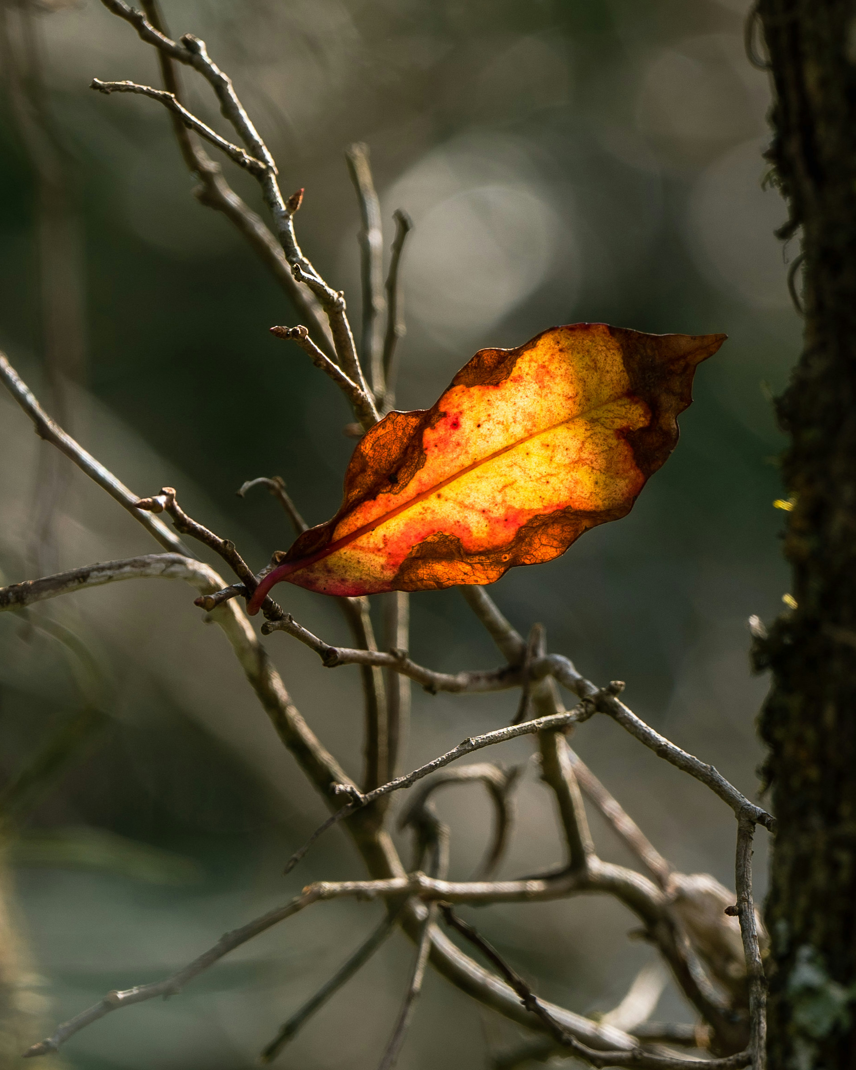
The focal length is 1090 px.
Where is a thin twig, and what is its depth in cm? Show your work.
Location: (313, 896)
Endpoints: (25, 1056), (651, 885)
Apparent size = sqrt((651 - 25)^2 + (1056 - 885)^2) = 649 px
Physical size ≈ 10.1 cm
Depth = focal length * physical size / apparent size = 1090 * 10.1 / 649 = 17.0 cm
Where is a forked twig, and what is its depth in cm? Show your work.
Location: (185, 119)
Endpoints: (93, 78), (266, 168)
Apparent size = sqrt((266 - 93)^2 + (168 - 78)^2) = 195 px
Physical size ≈ 2.8 cm
Depth = focal length * physical size / apparent size = 1090 * 2.8 / 195 = 15.7 cm
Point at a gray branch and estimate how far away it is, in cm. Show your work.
Location: (368, 262)
Endpoints: (360, 142), (379, 399)
Apparent size = sqrt((379 - 360)^2 + (399 - 142)^2) = 258 px
Physical size ≈ 5.3 cm
Depth = focal length * physical size / apparent size = 1090 * 5.3 / 258 = 22.4 cm
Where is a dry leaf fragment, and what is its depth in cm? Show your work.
Location: (503, 464)
Endpoints: (249, 606), (725, 336)
Apparent size = sqrt((725 - 249)^2 + (606 - 336)^2) = 547 px
Physical size ≈ 7.6 cm
Depth = focal length * physical size / apparent size = 1090 * 7.6 / 547 = 15.1 cm
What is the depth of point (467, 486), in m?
0.155
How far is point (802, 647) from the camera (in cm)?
12.8
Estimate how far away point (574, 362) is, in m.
0.149
